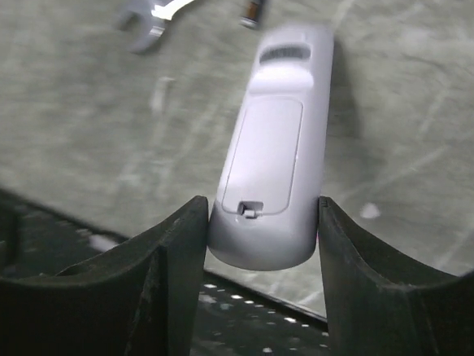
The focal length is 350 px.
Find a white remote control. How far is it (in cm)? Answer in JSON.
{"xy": [263, 223], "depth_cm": 13.1}
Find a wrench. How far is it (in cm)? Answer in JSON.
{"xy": [153, 7], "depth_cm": 26.2}
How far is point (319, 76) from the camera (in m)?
0.171
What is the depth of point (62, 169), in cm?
32.4
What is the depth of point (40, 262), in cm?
33.8
